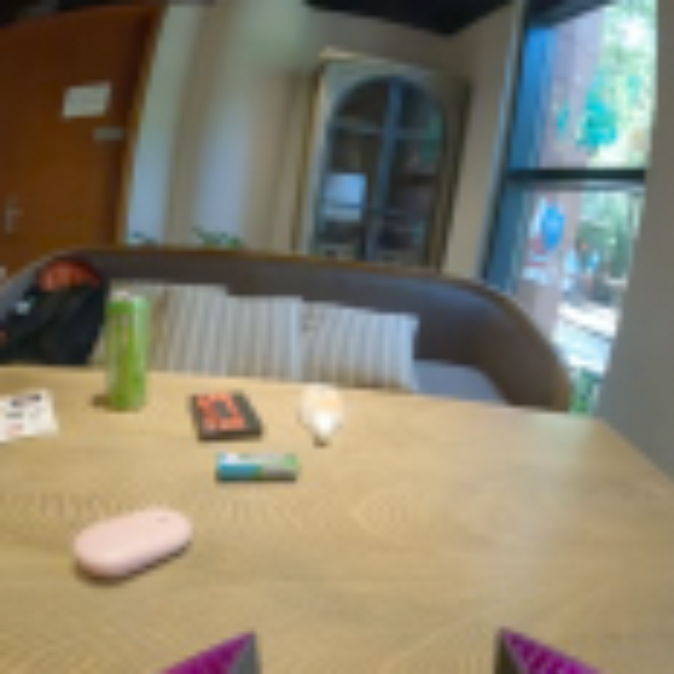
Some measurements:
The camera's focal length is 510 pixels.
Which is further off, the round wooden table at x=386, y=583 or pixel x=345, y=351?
pixel x=345, y=351
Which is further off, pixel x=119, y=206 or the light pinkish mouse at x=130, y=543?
pixel x=119, y=206
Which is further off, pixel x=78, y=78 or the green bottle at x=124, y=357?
pixel x=78, y=78
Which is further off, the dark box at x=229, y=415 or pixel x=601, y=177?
pixel x=601, y=177
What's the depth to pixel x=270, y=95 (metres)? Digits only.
2.904
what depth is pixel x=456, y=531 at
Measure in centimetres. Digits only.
45.5
